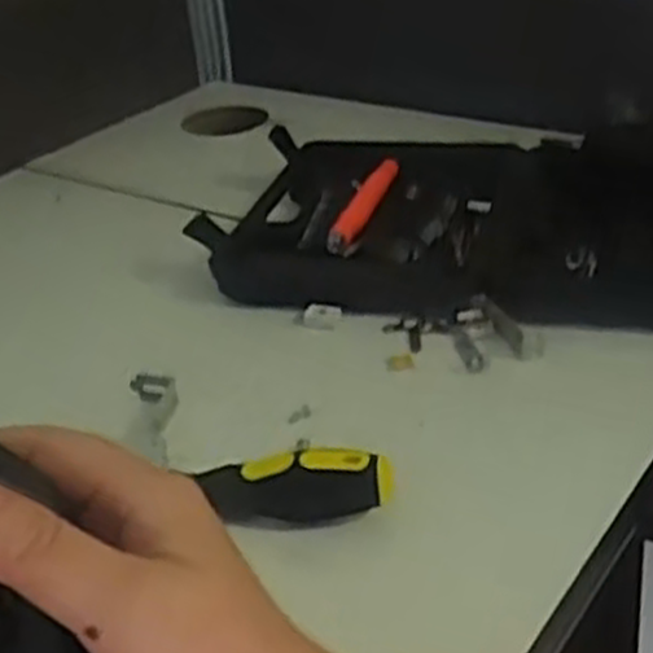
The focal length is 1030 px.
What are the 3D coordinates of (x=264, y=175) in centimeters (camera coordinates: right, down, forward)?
(-4.6, -11.3, 76.6)

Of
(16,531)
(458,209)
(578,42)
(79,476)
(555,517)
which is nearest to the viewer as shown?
(16,531)

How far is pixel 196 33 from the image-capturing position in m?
1.006

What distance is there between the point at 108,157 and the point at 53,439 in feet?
1.969

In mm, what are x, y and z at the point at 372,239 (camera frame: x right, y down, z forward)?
(29, -55, 646)

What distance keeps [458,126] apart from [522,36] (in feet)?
0.401

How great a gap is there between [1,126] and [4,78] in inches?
1.96

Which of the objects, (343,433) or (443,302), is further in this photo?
(443,302)

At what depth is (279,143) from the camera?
0.755 metres

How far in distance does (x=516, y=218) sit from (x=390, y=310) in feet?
0.399

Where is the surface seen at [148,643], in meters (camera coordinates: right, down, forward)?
(-0.041, 0.072, 0.240)

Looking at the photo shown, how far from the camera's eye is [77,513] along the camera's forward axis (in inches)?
10.60

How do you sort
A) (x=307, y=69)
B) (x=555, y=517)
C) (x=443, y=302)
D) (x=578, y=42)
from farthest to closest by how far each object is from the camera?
(x=307, y=69) > (x=578, y=42) > (x=443, y=302) > (x=555, y=517)

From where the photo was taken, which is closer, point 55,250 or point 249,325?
point 249,325

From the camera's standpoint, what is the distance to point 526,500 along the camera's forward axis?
472mm

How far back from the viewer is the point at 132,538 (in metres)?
0.259

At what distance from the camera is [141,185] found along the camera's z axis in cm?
81.0

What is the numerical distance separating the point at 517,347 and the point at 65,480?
0.321m

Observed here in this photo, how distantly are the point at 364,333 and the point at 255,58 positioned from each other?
0.483 metres

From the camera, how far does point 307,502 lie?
0.448 metres

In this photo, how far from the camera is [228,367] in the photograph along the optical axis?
573mm

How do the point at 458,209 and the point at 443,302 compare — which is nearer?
the point at 443,302

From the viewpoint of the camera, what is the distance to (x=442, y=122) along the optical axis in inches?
34.53
